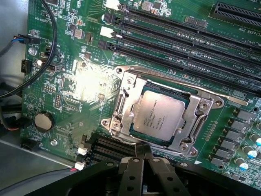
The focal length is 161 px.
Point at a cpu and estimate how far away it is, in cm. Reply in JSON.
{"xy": [160, 114], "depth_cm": 14.6}
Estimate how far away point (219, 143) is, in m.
0.149
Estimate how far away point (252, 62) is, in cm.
12.7
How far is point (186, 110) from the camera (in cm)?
14.1
